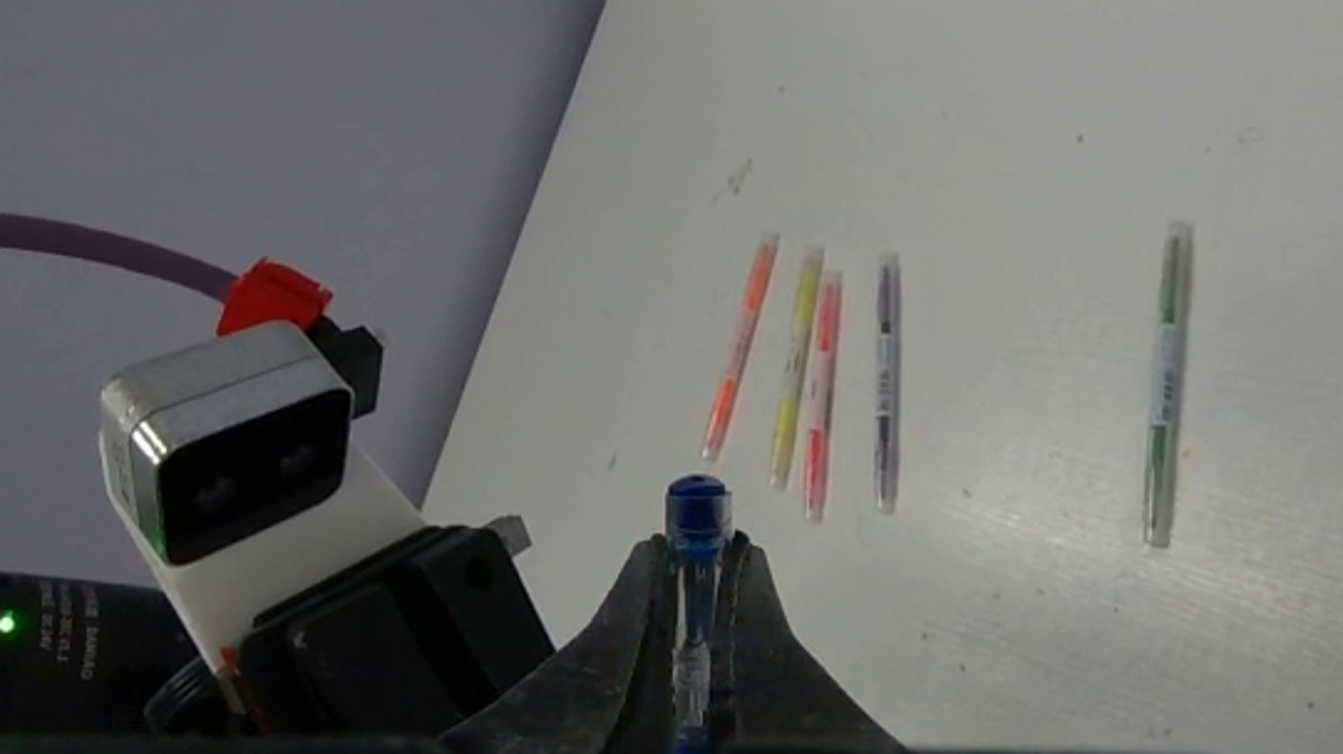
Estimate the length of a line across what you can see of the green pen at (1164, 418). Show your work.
Actual size ~ 15.6 cm
Endpoints: (1156, 546), (1178, 222)
Apparent size = sqrt((1178 - 1156)**2 + (546 - 222)**2) = 325 px
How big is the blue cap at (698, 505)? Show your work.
Actual size ~ 1.2 cm
Endpoints: (698, 474), (698, 556)
Apparent size = 556 - 474 = 82 px
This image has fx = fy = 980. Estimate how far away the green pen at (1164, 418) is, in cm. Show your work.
Distance from the camera = focal length * actual size / apparent size = 980 * 15.6 / 325 = 47.0 cm
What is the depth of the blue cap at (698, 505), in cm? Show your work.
Distance from the camera = focal length * actual size / apparent size = 980 * 1.2 / 82 = 14.3 cm
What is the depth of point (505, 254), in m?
0.866
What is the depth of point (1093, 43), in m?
0.520
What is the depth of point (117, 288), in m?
0.672
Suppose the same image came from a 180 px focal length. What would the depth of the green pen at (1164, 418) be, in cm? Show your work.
Distance from the camera = focal length * actual size / apparent size = 180 * 15.6 / 325 = 8.6 cm
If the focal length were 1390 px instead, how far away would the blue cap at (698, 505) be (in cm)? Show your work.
Distance from the camera = focal length * actual size / apparent size = 1390 * 1.2 / 82 = 20.3 cm
